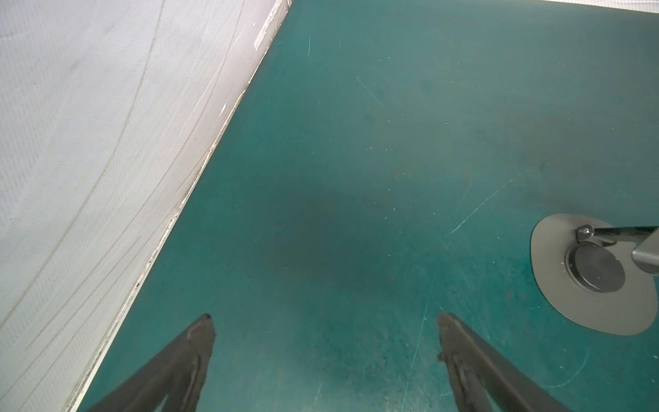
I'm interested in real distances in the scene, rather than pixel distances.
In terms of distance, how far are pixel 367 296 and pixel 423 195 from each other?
0.327 ft

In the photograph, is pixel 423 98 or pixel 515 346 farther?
pixel 423 98

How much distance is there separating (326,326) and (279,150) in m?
0.163

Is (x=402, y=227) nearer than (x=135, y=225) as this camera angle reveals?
Yes

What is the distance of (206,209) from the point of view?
22.8 cm

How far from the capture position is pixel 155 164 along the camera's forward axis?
0.759 ft

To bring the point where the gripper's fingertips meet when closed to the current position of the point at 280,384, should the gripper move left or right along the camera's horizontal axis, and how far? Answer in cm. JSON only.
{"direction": "left", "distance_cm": 3.4}

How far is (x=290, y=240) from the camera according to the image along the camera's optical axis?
0.210m

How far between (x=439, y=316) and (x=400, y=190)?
10.3 cm

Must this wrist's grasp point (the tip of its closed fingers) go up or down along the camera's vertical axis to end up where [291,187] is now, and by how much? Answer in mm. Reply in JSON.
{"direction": "up", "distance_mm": 63}

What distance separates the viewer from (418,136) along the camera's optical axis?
23.8 centimetres

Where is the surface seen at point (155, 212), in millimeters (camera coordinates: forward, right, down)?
(246, -182, 12)

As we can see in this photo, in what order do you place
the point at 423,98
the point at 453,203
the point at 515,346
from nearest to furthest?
the point at 515,346 < the point at 453,203 < the point at 423,98

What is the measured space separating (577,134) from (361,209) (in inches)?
8.74

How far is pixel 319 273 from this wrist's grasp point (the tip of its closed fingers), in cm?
10.4

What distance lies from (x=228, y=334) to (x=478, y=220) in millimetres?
228

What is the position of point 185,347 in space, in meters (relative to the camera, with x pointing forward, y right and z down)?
(0.076, -0.047, 0.045)

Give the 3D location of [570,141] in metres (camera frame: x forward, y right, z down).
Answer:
(0.222, 0.235, -0.053)

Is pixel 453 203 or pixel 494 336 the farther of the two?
pixel 453 203

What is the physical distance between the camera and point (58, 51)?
145 mm

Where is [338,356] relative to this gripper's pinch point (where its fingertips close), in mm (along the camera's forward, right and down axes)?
(80, 10, 59)

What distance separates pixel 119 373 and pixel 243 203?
0.156m

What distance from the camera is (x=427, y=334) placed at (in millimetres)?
175

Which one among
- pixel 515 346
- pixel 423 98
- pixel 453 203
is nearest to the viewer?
pixel 515 346

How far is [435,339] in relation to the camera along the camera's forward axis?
17.3cm

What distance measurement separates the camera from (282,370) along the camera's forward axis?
17.4 cm

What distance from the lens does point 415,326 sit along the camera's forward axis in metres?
0.177
